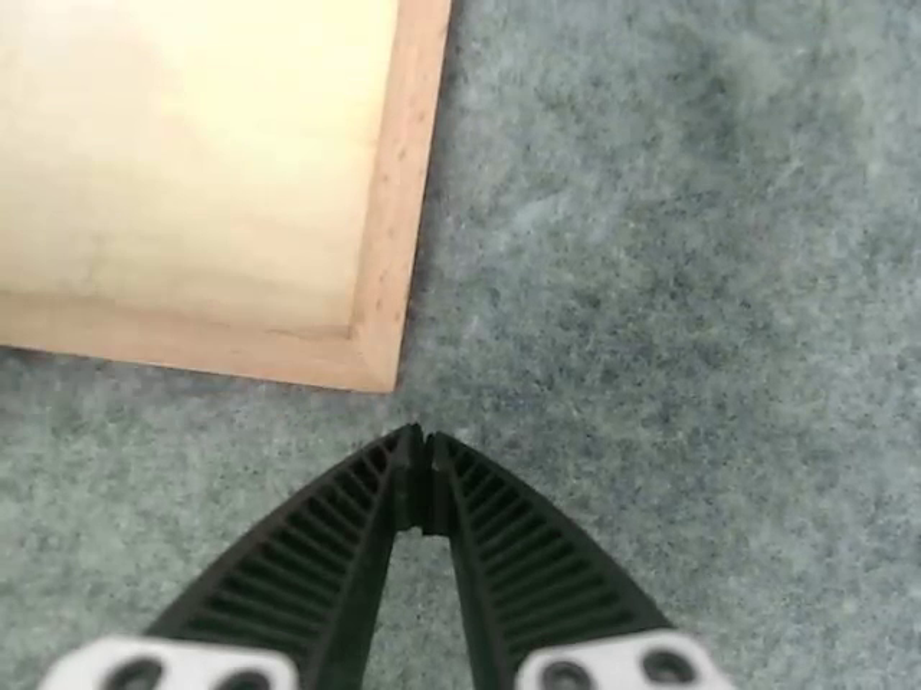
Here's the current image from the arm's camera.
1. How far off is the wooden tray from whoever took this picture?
0.129 meters
